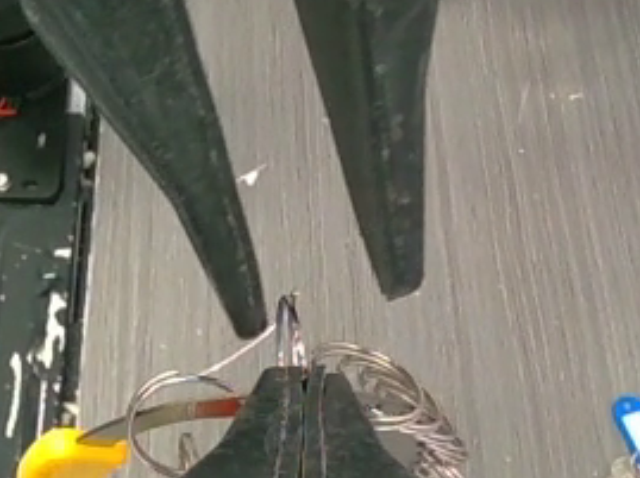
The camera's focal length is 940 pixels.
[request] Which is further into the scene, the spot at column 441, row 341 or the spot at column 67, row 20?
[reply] spot at column 441, row 341
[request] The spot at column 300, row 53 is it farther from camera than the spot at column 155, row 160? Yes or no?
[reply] Yes
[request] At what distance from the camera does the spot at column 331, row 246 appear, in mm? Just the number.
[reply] 597
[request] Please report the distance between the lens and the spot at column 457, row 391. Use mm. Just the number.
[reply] 562
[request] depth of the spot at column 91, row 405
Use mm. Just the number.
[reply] 532
